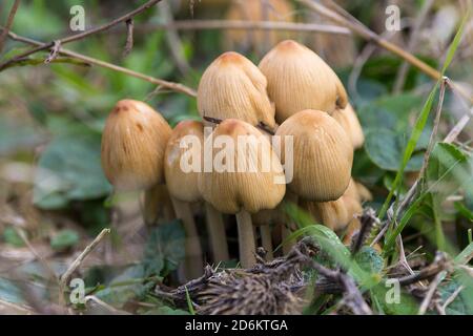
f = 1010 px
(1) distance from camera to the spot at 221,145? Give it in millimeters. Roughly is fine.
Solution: 280
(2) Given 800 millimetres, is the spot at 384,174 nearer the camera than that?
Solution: Yes
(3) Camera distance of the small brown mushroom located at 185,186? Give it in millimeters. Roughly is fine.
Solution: 303
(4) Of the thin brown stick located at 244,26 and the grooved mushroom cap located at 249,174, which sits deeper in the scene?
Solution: thin brown stick
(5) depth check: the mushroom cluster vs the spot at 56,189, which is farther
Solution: spot at 56,189
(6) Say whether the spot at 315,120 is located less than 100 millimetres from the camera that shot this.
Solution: No
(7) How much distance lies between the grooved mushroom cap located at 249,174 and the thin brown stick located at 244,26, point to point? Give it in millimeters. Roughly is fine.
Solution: 158
